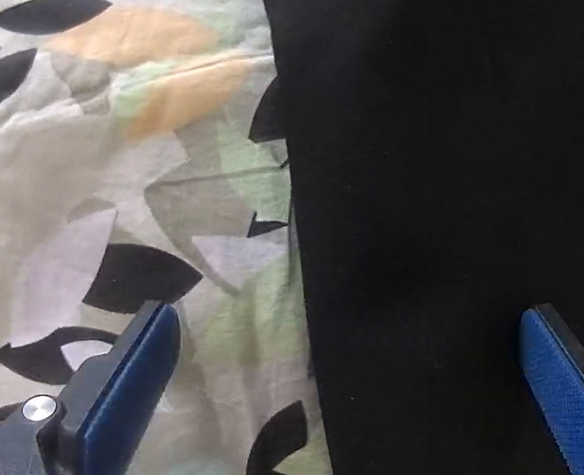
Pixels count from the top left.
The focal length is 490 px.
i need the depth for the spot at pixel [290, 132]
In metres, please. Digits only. 0.140
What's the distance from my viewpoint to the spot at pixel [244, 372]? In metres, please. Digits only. 0.125
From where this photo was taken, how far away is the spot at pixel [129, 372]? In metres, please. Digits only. 0.092
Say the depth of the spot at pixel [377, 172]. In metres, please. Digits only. 0.130
